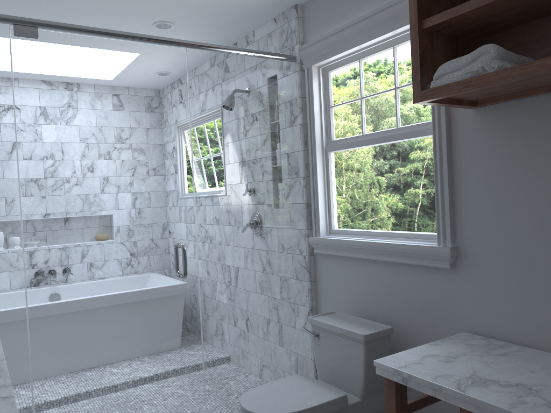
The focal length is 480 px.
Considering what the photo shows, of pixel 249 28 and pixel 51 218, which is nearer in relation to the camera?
pixel 249 28

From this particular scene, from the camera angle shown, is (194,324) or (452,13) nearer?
(452,13)

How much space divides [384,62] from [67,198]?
38.0 feet

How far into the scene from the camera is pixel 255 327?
17.8ft

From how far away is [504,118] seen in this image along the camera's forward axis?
6.11 ft

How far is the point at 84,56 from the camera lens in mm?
6990

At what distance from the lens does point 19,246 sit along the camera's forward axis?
5.72 metres

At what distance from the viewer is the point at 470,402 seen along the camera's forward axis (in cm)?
143

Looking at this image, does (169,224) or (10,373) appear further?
(169,224)

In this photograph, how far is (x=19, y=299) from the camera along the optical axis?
17.9 ft

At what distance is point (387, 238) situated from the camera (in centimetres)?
246

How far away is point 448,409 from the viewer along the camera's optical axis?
7.10 feet

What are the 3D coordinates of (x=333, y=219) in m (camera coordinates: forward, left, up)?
(2.85, -0.35, -0.08)

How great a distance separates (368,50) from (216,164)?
4.35 m

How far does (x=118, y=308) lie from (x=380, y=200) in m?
10.4

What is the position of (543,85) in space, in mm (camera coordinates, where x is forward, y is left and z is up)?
(1664, -935, 423)

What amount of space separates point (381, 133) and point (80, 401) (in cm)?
374

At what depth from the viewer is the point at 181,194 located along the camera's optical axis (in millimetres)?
6662

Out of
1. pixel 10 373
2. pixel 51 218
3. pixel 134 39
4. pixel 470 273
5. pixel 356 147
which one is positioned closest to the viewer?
pixel 470 273

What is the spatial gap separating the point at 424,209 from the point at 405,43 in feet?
39.3

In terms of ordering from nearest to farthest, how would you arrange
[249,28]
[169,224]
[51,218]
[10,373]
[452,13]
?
[452,13] → [249,28] → [10,373] → [51,218] → [169,224]

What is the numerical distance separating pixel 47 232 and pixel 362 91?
15.8 feet

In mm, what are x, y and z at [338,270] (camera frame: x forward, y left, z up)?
(2759, -366, -369)
